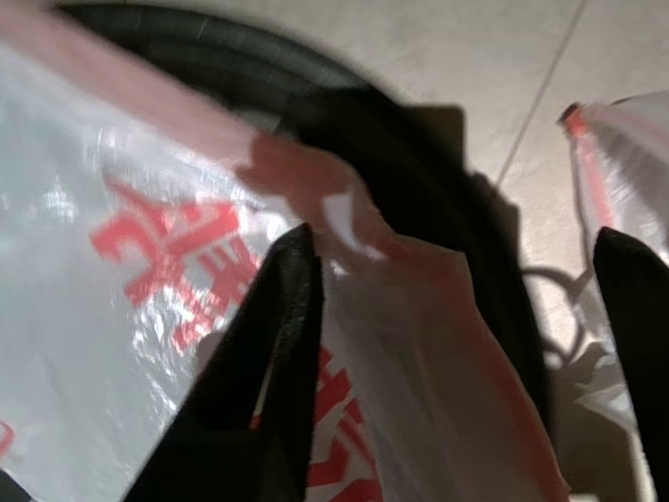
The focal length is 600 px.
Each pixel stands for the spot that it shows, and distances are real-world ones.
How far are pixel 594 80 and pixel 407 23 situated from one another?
0.142 m

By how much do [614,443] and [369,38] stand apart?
350mm

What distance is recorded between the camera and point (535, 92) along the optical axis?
16.53 inches

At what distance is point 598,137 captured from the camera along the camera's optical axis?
39.4 centimetres

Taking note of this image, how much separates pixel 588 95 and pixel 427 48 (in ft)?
0.401

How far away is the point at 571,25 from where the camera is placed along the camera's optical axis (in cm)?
41.6

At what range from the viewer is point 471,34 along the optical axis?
1.401ft

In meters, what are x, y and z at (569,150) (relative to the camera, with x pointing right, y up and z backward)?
(0.170, 0.073, -0.416)

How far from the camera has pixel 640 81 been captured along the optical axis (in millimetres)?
408

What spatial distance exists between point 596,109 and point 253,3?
0.849 feet

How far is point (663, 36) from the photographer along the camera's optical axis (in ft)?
1.327

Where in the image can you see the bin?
(375, 146)

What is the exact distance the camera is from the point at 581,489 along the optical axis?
1.387 ft

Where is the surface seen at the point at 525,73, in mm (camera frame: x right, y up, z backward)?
(139, 129, -421)

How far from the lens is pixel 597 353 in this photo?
41.6 cm
